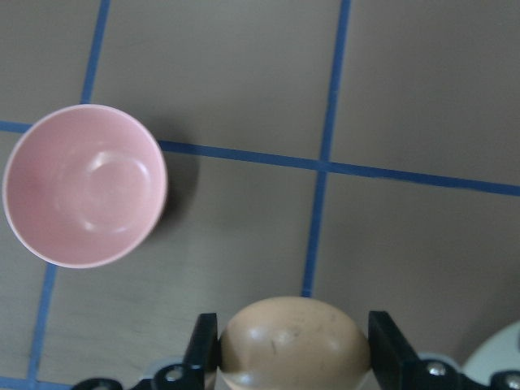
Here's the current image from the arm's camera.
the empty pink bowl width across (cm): 14.4
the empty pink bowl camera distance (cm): 37.0
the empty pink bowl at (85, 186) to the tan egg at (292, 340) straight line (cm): 30.2
